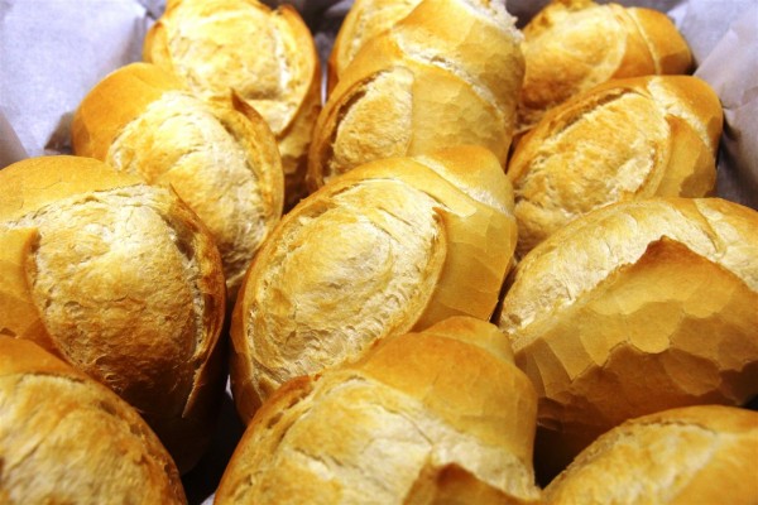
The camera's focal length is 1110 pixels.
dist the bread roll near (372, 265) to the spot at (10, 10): 230 millimetres
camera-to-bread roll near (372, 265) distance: 369 millimetres
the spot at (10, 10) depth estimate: 491 millimetres
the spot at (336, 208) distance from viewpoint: 386 millimetres
